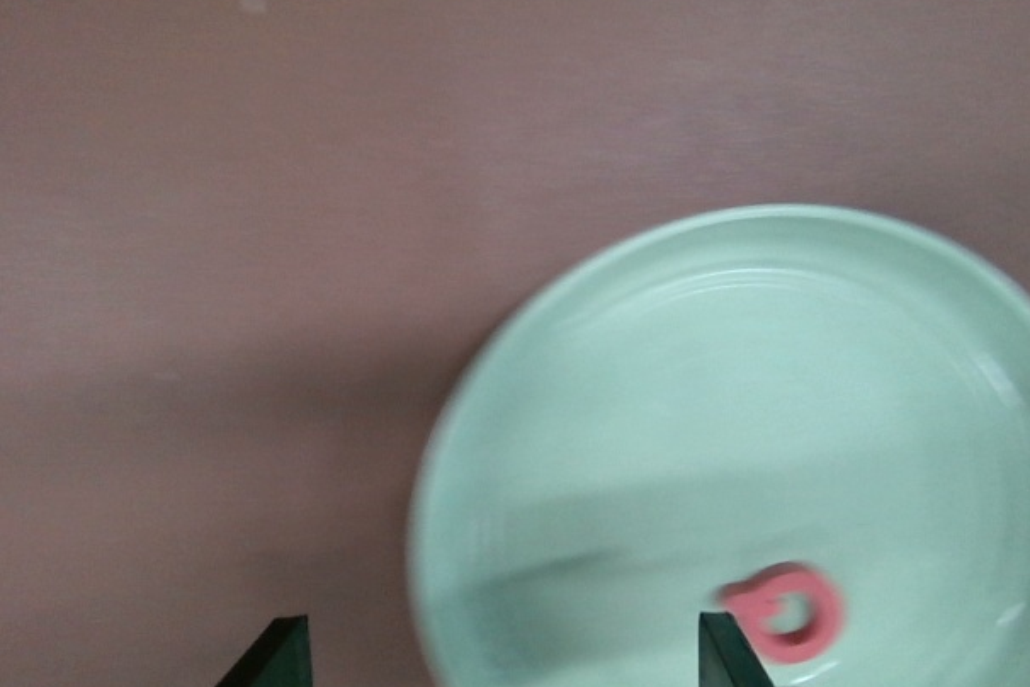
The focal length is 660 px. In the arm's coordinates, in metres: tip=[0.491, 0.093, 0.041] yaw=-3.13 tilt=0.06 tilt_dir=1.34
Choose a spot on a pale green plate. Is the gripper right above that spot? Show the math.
Pale green plate: at (757, 386)
Going straight down, the gripper lands at: (513, 557)
Gap right in the image: about 0.074 m
Gap up in the image: about 0.052 m
Image right, in the arm's axes = (cos(yaw), sin(yaw)) = (cos(-3.13), sin(-3.13)) = (-1.000, -0.012)
Image up, in the arm's axes = (-sin(yaw), cos(yaw)) = (0.012, -1.000)
Move = gap right * image right + gap up * image up = 0.074 * (-1.000, -0.012) + 0.052 * (0.012, -1.000) = (-0.073, -0.053) m
New position = tip + move = (0.491, 0.093) + (-0.073, -0.053) = (0.418, 0.040) m
Length of the move = sqrt((-0.073)^2 + (-0.053)^2) = 0.090 m
Lined up (within 0.02 m)? 0.090 >= 0.02, so no
